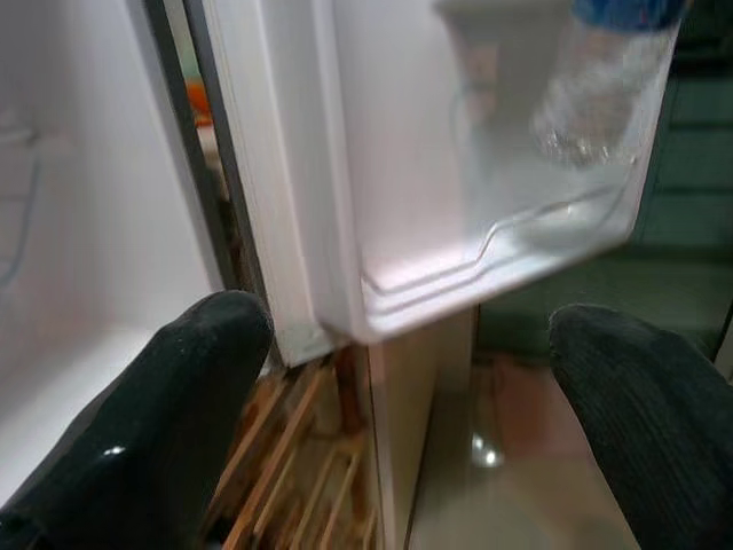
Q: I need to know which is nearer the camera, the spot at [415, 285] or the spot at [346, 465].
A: spot at [415, 285]
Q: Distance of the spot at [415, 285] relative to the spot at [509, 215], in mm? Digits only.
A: 128
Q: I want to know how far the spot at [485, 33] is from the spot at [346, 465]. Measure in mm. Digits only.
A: 528
